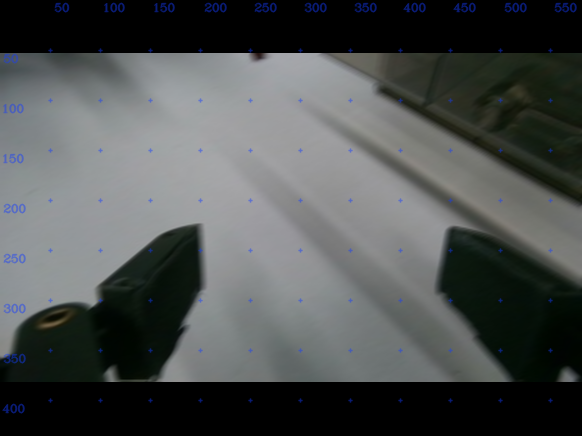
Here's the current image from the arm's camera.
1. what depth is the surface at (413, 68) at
approximately 18.6 cm
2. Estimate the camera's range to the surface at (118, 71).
approximately 26.0 cm
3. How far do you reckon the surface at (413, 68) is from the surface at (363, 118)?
approximately 4.2 cm
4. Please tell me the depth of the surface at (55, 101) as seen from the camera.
approximately 23.8 cm
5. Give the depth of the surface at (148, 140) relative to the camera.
approximately 20.4 cm
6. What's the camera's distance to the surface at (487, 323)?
approximately 7.6 cm
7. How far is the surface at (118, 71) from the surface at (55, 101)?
approximately 5.6 cm
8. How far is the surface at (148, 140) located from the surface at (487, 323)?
approximately 21.2 cm
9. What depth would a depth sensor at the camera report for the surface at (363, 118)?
approximately 20.4 cm
